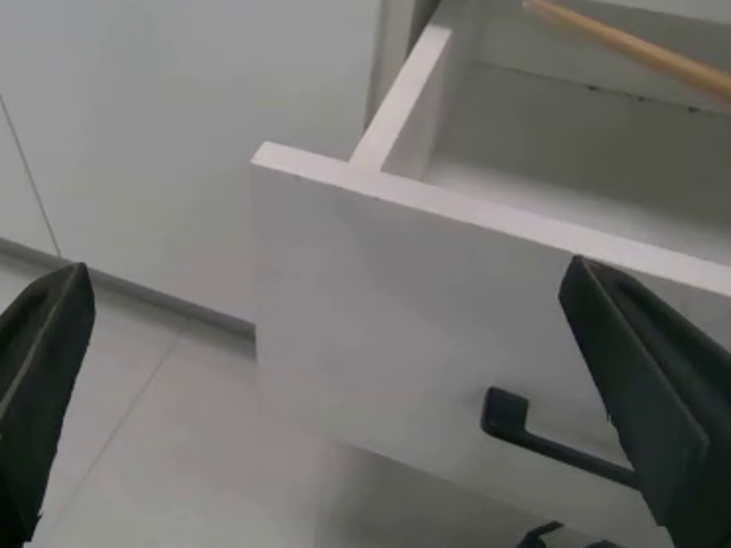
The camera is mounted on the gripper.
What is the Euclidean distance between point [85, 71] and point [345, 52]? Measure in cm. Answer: ~23.2 cm
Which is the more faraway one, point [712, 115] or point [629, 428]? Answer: Point [712, 115]
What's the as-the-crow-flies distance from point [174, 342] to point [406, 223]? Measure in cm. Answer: ~55.6 cm
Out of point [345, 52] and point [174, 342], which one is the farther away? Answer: Point [174, 342]
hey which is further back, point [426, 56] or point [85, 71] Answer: Point [85, 71]
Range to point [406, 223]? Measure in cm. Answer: ~27.3 cm
